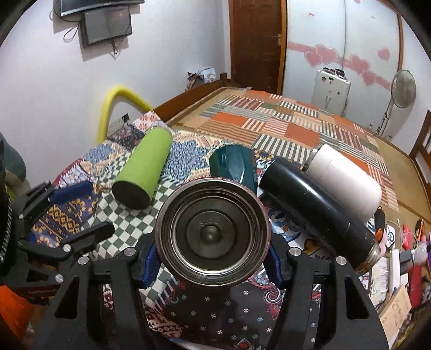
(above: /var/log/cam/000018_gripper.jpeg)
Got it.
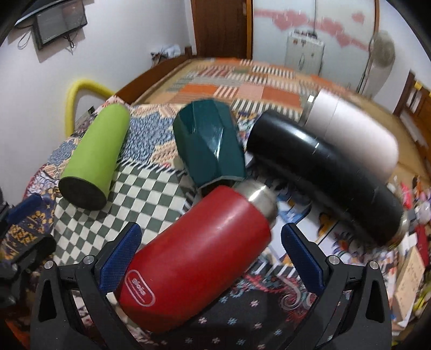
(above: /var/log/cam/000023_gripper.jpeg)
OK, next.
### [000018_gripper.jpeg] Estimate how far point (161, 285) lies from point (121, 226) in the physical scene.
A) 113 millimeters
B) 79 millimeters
A)

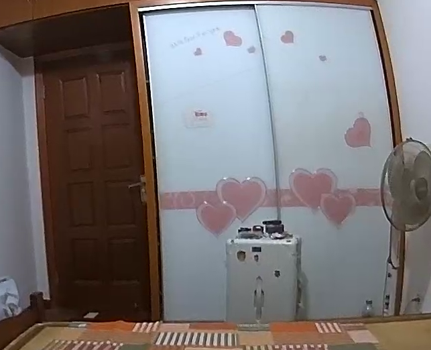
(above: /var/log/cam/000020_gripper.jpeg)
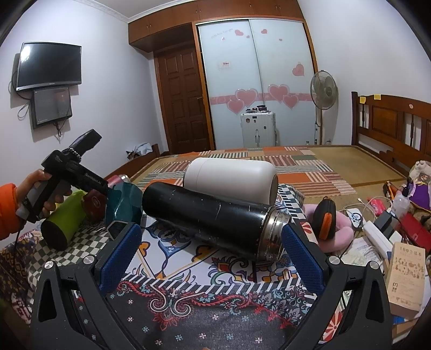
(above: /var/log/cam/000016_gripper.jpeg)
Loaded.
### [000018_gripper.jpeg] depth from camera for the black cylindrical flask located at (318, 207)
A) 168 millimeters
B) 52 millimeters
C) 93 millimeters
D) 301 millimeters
A)

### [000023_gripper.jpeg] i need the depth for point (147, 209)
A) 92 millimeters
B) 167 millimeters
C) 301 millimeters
B)

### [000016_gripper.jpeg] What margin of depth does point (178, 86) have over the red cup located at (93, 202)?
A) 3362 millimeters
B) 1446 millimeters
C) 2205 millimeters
C)

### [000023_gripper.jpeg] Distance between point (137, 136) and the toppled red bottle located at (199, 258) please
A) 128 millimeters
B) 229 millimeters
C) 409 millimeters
B)

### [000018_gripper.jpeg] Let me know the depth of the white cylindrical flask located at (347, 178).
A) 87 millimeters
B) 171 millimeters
B)

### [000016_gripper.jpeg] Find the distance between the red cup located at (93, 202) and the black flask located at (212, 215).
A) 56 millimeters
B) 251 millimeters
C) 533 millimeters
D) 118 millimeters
B)

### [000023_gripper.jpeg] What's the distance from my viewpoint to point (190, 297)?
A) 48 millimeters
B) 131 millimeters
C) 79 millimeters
C)

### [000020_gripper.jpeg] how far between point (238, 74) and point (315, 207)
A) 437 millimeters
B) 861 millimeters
B)

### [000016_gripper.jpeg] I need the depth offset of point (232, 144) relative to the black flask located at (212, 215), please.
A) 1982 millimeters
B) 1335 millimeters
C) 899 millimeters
A)

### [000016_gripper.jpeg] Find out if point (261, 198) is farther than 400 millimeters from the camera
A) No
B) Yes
A)

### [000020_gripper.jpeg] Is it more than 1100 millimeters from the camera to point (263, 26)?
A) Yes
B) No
A)

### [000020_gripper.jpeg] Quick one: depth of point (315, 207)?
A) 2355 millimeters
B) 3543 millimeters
A)

